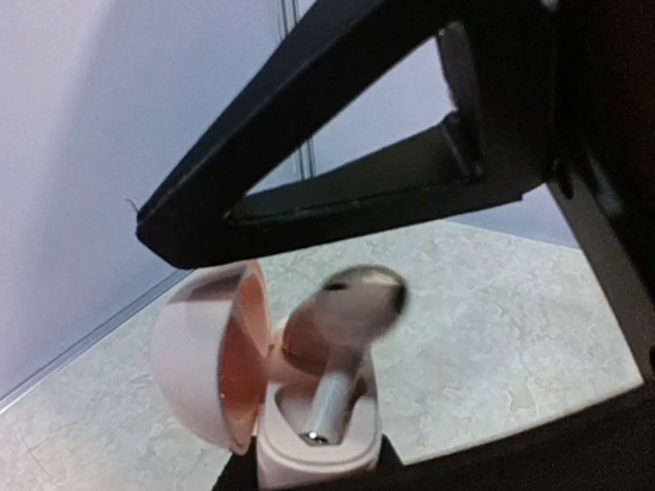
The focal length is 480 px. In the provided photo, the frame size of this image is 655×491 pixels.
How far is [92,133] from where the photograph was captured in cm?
56.0

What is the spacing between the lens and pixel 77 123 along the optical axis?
536 millimetres

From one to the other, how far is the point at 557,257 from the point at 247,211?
27.68 inches

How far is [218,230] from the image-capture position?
0.256 ft

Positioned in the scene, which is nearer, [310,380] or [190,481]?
[310,380]

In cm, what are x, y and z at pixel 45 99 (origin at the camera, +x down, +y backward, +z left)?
(-17.2, -48.7, 34.2)

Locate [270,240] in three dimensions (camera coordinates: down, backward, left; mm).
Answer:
(-1, -83, 10)

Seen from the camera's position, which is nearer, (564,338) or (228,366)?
(228,366)

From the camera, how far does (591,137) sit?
0.229ft

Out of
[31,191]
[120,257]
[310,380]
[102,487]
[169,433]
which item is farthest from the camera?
[120,257]

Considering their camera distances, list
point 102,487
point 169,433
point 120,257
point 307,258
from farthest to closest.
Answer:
point 307,258 > point 120,257 > point 169,433 > point 102,487

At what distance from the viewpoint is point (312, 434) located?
0.07 meters

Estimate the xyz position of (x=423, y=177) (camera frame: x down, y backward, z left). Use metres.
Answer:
(-0.012, -0.087, -0.018)

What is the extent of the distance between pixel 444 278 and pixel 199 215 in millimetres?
622

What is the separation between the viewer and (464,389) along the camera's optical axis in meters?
0.49

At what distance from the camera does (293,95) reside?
0.06m

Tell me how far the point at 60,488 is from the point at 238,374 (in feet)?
1.55

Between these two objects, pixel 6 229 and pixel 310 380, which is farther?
pixel 6 229

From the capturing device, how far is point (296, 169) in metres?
0.98

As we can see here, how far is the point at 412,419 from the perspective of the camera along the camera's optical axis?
1.533ft

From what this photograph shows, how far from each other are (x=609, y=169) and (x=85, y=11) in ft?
2.04

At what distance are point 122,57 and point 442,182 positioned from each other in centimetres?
61.4

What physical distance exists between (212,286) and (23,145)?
53.9 centimetres
